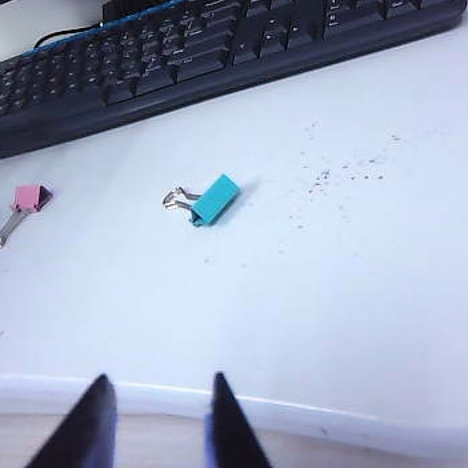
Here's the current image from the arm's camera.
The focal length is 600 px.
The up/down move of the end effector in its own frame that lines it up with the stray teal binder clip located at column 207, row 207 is 0.10 m down.
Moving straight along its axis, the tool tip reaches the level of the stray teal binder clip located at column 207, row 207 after 0.17 m.
